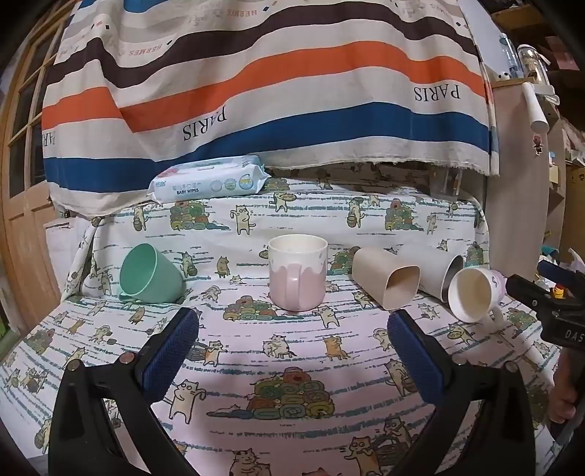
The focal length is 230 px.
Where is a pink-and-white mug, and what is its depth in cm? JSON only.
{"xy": [297, 258], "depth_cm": 27.7}
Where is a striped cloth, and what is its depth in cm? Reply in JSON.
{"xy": [155, 85], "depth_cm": 28.7}
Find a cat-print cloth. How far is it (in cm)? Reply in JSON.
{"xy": [277, 392], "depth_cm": 17.5}
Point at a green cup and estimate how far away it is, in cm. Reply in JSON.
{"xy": [157, 271], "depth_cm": 28.9}
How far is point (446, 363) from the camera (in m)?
0.058
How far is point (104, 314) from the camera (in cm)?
25.7
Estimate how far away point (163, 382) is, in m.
0.066
